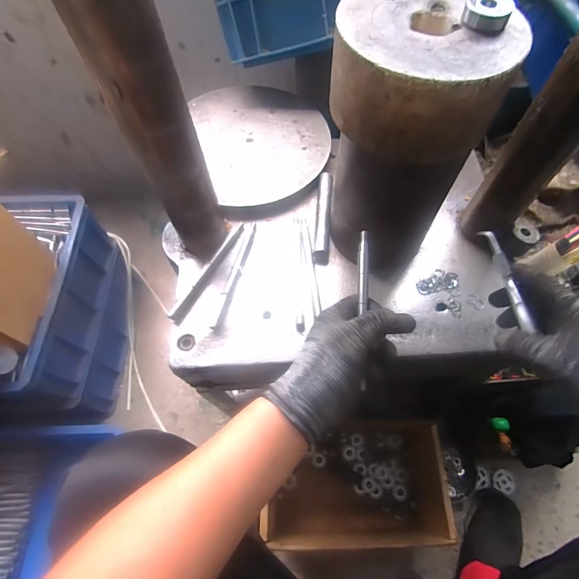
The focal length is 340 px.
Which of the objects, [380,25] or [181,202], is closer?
[380,25]

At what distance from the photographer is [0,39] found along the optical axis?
2.548 ft

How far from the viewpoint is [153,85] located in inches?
11.53

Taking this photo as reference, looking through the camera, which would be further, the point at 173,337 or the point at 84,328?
the point at 84,328

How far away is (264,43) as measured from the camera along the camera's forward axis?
1.725 ft

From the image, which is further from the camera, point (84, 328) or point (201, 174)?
point (84, 328)

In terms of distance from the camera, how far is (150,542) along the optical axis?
0.753 feet

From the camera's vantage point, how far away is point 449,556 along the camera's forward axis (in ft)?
2.053

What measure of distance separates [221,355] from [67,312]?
0.434 metres

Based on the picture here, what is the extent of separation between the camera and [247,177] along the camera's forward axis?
0.509 meters

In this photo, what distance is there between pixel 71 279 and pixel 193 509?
59.0cm

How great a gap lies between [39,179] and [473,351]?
1.282 metres

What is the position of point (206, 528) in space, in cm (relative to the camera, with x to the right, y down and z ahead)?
(-5.9, 17.1, 23.7)

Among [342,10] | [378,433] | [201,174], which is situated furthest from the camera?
[378,433]

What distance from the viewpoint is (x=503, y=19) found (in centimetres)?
25.2

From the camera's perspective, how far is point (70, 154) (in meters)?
1.050

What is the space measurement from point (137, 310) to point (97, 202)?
50.0 centimetres

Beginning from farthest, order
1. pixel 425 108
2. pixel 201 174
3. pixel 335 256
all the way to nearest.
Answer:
pixel 335 256 → pixel 201 174 → pixel 425 108

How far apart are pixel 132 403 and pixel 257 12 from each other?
78.7 centimetres

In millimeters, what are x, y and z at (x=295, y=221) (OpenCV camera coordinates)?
(10, -95, 484)

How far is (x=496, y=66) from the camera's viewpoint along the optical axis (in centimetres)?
23.4

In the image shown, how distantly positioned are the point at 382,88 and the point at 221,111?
1.309 feet

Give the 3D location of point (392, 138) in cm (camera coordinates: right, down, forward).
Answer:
(8.5, -12.2, 27.7)
